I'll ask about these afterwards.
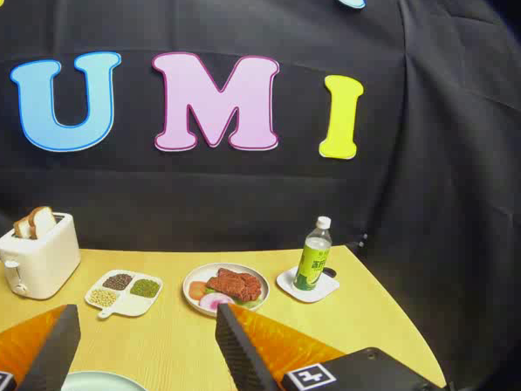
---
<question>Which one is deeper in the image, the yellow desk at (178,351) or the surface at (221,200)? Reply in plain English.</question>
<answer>Between the surface at (221,200) and the yellow desk at (178,351), the more distant from the lens is the surface at (221,200).</answer>
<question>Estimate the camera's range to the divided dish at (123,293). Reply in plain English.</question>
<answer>The divided dish at (123,293) is at a depth of 55.8 cm.</answer>
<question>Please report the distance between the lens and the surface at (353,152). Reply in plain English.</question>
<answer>The surface at (353,152) sits 94.4 cm from the camera.</answer>
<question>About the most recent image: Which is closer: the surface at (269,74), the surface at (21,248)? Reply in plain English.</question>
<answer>In the comparison between the surface at (269,74) and the surface at (21,248), the closer to the camera is the surface at (21,248).</answer>
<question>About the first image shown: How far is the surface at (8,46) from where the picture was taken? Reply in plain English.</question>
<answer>The surface at (8,46) lies at roughly 46.3 cm from the camera.</answer>
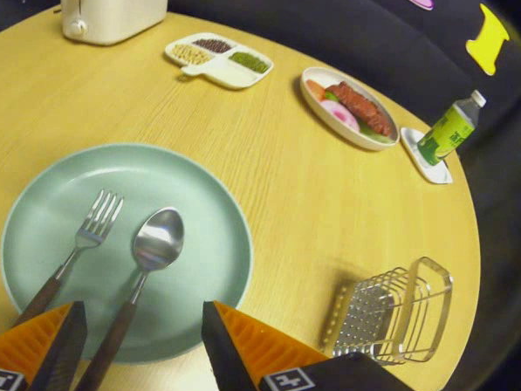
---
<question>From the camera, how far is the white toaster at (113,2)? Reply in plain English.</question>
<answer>The white toaster at (113,2) is at a depth of 29.6 cm.</answer>
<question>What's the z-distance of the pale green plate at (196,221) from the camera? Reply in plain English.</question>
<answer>The image puts the pale green plate at (196,221) at a depth of 24.8 cm.</answer>
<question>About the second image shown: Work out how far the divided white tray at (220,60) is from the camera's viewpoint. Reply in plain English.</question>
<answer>The distance from the camera to the divided white tray at (220,60) comes out to 41.4 cm.</answer>
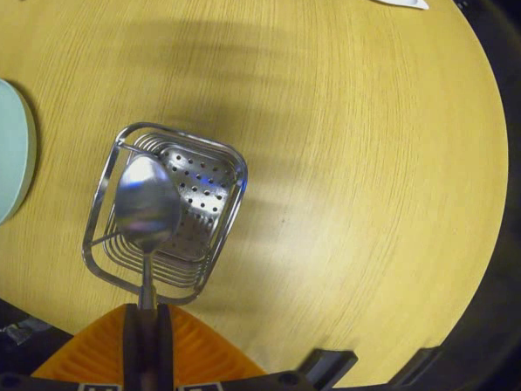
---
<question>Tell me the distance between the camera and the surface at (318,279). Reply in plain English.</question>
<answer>The distance between the lens and the surface at (318,279) is 25.5 cm.</answer>
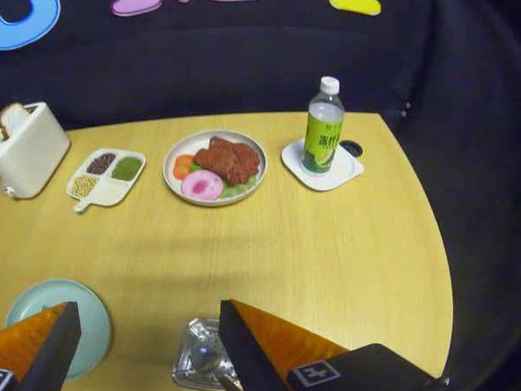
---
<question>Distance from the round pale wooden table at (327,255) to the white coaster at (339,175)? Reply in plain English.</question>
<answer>The Euclidean distance from the white coaster at (339,175) to the round pale wooden table at (327,255) measures 19.1 cm.</answer>
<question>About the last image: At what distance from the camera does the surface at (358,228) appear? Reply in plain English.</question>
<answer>The surface at (358,228) sits 48.3 cm from the camera.</answer>
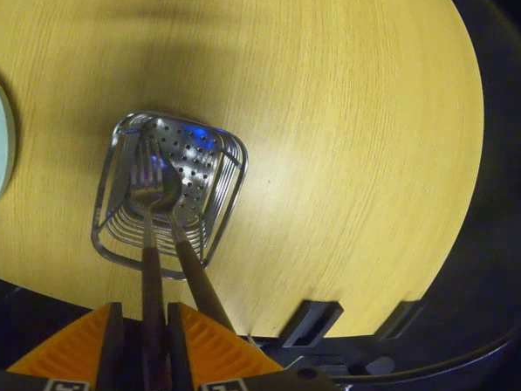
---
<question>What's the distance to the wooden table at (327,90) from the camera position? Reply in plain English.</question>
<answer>The distance between the lens and the wooden table at (327,90) is 25.1 cm.</answer>
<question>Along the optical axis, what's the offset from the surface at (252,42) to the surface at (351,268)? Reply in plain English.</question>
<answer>Along the depth axis, the surface at (351,268) lies beyond the surface at (252,42) by 8.8 cm.</answer>
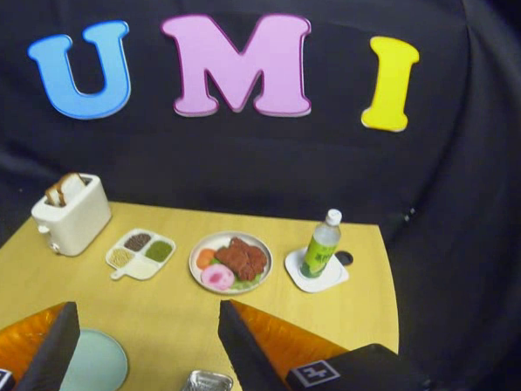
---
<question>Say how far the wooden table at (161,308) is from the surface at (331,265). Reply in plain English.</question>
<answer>Going straight from the wooden table at (161,308) to the surface at (331,265) covers 43.0 cm.</answer>
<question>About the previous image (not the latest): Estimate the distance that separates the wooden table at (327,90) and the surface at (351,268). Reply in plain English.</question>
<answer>The distance from the wooden table at (327,90) to the surface at (351,268) is 21.5 cm.</answer>
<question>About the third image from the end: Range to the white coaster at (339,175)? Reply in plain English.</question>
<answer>Seen from the camera, the white coaster at (339,175) lies at a depth of 55.3 cm.</answer>
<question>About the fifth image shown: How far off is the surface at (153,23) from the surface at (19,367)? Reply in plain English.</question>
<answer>From the surface at (19,367) to the surface at (153,23) it is 28.8 cm.</answer>
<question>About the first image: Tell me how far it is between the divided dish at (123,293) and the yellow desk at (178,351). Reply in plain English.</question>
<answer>The distance separating the divided dish at (123,293) and the yellow desk at (178,351) is roughly 21.8 cm.</answer>
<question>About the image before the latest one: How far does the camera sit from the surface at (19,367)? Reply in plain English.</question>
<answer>Relative to the camera, the surface at (19,367) sits at a depth of 5.1 cm.</answer>
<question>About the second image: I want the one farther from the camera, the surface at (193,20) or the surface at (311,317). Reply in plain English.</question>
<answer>Checking the surface at (193,20) against the surface at (311,317), the farther from the camera turns out to be the surface at (193,20).</answer>
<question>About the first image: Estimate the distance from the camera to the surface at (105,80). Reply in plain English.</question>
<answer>The surface at (105,80) sits 61.1 cm from the camera.</answer>
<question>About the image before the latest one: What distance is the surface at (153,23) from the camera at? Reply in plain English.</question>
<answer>Measured from the camera, the surface at (153,23) is 20.1 cm away.</answer>
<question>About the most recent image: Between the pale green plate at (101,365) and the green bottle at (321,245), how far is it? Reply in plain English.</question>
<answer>Taking depth into account, the green bottle at (321,245) and the pale green plate at (101,365) are 53.0 cm apart.</answer>
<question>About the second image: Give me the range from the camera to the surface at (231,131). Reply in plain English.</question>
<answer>The surface at (231,131) sits 34.0 cm from the camera.</answer>
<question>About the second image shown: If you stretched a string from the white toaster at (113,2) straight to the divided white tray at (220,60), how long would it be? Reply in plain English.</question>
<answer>A string stretched from the white toaster at (113,2) to the divided white tray at (220,60) would measure 20.0 cm.</answer>
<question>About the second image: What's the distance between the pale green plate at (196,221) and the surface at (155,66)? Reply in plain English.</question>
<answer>The vector from the pale green plate at (196,221) to the surface at (155,66) has a length of 29.6 cm.</answer>
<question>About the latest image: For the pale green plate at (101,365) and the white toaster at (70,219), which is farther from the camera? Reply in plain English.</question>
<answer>Of the pale green plate at (101,365) and the white toaster at (70,219), the one farther from the camera is the white toaster.</answer>
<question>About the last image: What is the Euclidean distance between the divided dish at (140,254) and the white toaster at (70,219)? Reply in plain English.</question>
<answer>As the crow flies, the divided dish at (140,254) to the white toaster at (70,219) is 21.3 cm.</answer>
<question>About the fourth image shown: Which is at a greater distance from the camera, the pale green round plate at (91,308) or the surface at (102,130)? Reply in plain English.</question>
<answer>Checking the pale green round plate at (91,308) against the surface at (102,130), the farther from the camera turns out to be the surface at (102,130).</answer>
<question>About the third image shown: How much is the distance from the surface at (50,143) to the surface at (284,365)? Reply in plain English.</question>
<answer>The estimated distance from the surface at (284,365) to the surface at (50,143) is 36.4 cm.</answer>
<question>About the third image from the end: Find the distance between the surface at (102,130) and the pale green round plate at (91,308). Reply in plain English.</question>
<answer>The 3D distance between the surface at (102,130) and the pale green round plate at (91,308) comes to 56.8 cm.</answer>
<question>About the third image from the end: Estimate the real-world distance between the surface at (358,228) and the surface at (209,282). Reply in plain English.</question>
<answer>The real-world distance between the surface at (358,228) and the surface at (209,282) is approximately 27.2 cm.</answer>
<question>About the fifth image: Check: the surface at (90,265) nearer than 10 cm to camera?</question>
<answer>no</answer>
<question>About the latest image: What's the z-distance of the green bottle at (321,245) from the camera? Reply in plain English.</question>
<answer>The green bottle at (321,245) is at a depth of 60.1 cm.</answer>
